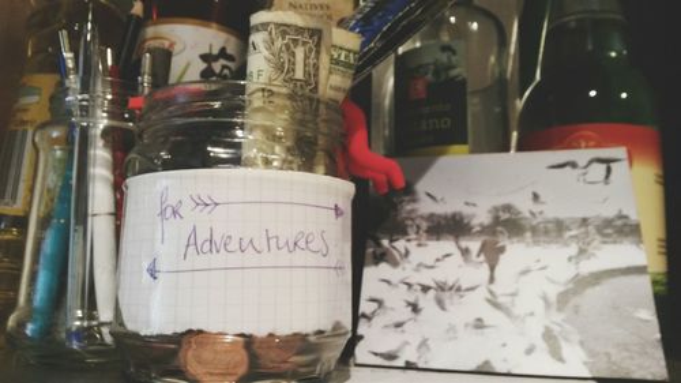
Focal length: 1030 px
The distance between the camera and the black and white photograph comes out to 47 cm.
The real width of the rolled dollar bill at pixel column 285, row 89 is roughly 3 cm.
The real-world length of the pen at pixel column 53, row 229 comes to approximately 13 cm.
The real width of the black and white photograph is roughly 13 cm.
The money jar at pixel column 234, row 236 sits 40 cm from the camera.
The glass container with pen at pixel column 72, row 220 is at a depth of 45 cm.
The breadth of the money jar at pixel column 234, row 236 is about 9 cm.
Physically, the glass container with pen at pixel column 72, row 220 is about 14 cm in length.
